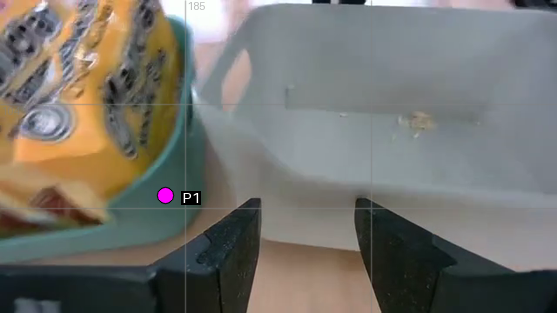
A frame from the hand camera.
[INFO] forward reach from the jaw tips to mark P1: 1 in
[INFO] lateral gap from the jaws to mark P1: left 3 in
